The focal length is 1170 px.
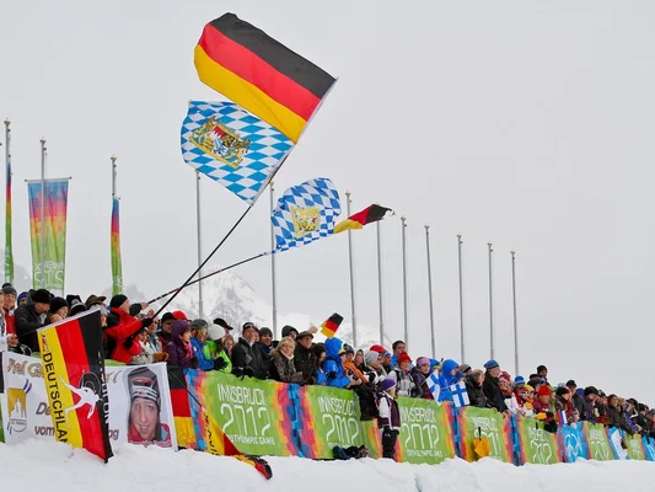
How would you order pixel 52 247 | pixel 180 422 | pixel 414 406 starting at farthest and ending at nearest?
pixel 52 247 → pixel 414 406 → pixel 180 422

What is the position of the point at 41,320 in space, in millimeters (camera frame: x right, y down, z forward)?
(-3072, 798, 12554)

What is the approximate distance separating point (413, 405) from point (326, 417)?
261 cm

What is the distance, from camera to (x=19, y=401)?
36.3 feet

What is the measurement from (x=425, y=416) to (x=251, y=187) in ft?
18.9

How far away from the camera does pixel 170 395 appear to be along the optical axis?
1275 cm

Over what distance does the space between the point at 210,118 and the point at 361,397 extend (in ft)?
15.3

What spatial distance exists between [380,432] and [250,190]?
4.56 m

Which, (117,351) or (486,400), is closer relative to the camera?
(117,351)

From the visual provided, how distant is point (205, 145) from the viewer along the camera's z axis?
15422 millimetres

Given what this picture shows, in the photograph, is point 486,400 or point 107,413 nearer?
point 107,413

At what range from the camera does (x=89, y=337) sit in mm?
11183

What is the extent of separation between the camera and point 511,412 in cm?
2239

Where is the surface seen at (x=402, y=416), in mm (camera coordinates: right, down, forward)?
(1151, 2612, 17932)

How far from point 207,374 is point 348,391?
3.64m

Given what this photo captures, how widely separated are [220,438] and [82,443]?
263cm

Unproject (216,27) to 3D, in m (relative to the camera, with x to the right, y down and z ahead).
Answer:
(-1.44, -2.85, 15.25)

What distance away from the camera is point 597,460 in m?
26.0

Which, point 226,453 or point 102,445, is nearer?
point 102,445

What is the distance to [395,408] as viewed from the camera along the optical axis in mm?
17230

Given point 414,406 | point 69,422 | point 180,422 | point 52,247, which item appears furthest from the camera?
point 52,247

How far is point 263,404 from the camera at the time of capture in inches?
584

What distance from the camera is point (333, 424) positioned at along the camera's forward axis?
1633cm
